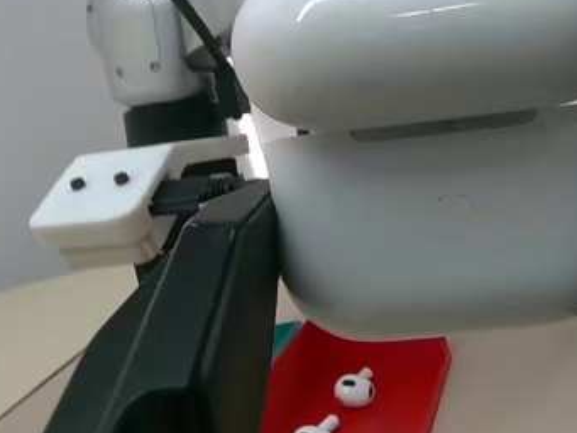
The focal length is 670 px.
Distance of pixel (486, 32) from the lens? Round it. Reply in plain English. By my estimate, pixel (486, 32) is 7 cm from the camera.
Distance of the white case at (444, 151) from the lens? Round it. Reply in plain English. By my estimate, the white case at (444, 151) is 8 cm from the camera.
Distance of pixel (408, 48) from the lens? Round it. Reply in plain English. By my estimate, pixel (408, 48) is 7 cm from the camera.
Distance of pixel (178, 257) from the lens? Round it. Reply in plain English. By my estimate, pixel (178, 257) is 8 cm from the camera.
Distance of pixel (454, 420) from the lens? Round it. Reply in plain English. By my estimate, pixel (454, 420) is 29 cm from the camera.
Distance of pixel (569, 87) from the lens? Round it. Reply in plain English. By my estimate, pixel (569, 87) is 7 cm from the camera.
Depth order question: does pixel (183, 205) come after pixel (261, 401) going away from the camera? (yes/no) yes
